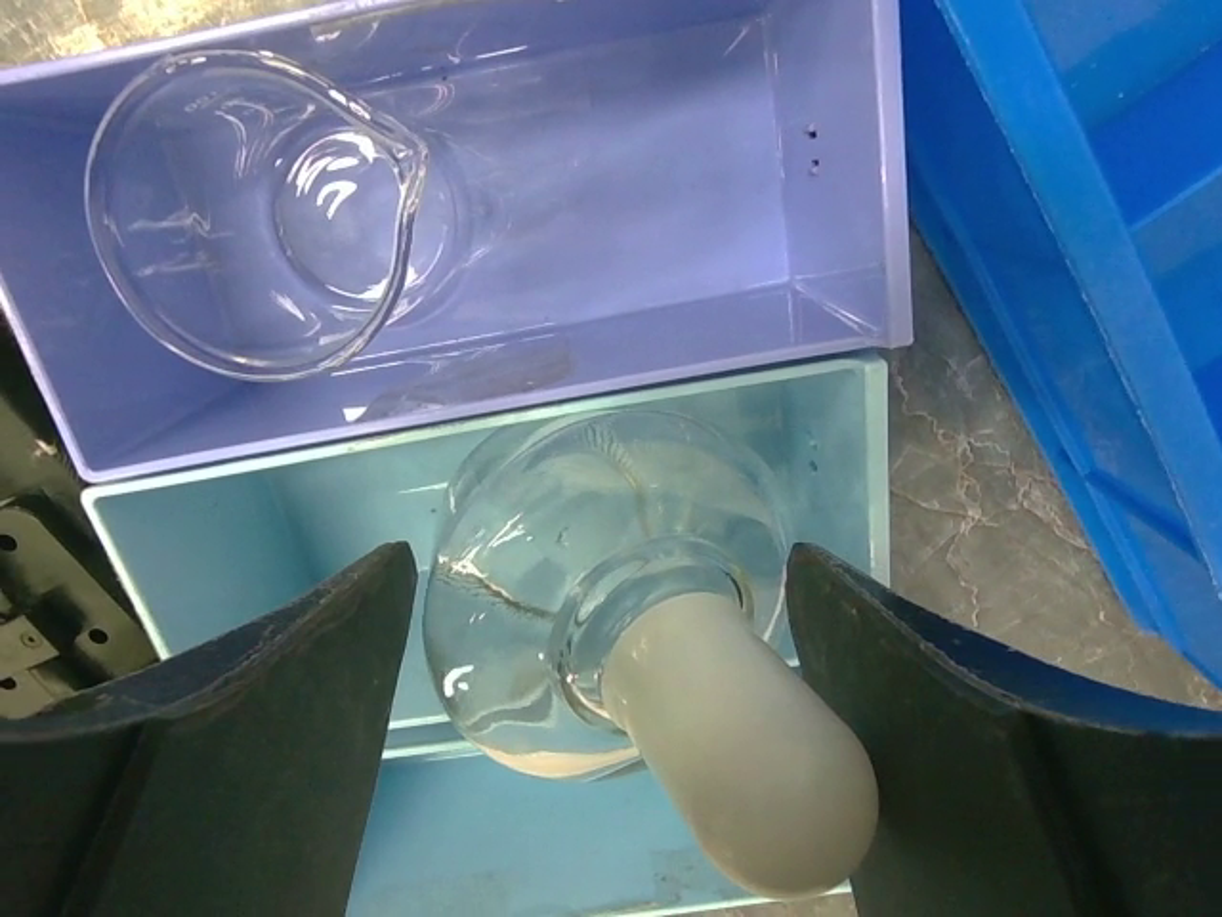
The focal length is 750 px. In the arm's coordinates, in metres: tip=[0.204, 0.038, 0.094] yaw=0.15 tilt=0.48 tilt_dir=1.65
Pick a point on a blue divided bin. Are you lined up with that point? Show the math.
Blue divided bin: at (1062, 119)
Where the gripper would land: (597, 564)
Offset right in the picture ≈ 0.075 m
Offset up in the picture ≈ 0.081 m
Picture right, in the arm's axes = (cos(yaw), sin(yaw)) = (cos(0.15), sin(0.15)) = (0.989, 0.149)
Picture up, in the arm's axes = (-sin(yaw), cos(yaw)) = (-0.149, 0.989)
Move = offset right * picture right + offset up * picture up = 0.075 * (0.989, 0.149) + 0.081 * (-0.149, 0.989) = (0.062, 0.091) m
Target = tip + move = (0.204, 0.038) + (0.062, 0.091) = (0.266, 0.129) m
Length of the move = sqrt(0.062^2 + 0.091^2) = 0.110 m
Lined up (within 0.02 m)? 0.110 >= 0.02, so no
